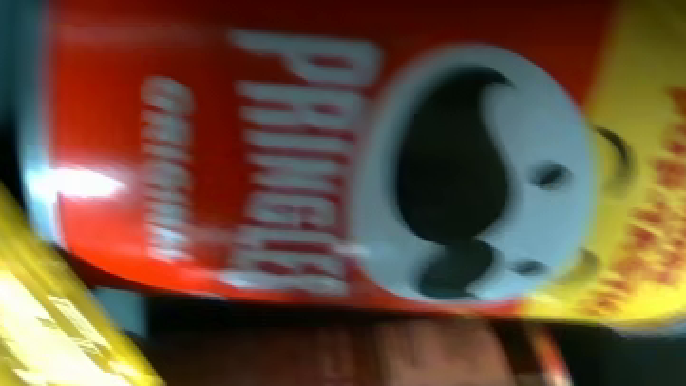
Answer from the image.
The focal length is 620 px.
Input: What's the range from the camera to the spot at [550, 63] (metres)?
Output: Roughly 0.084 metres from the viewpoint.
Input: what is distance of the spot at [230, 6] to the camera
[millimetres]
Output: The spot at [230, 6] sits about 79 millimetres away.
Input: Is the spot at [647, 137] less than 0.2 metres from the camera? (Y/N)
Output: Y
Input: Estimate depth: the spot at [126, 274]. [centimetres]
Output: Somewhere near 8.9 centimetres.
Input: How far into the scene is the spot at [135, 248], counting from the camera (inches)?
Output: About 3.3 inches from the camera.
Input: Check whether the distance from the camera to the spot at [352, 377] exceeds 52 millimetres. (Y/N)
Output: Y
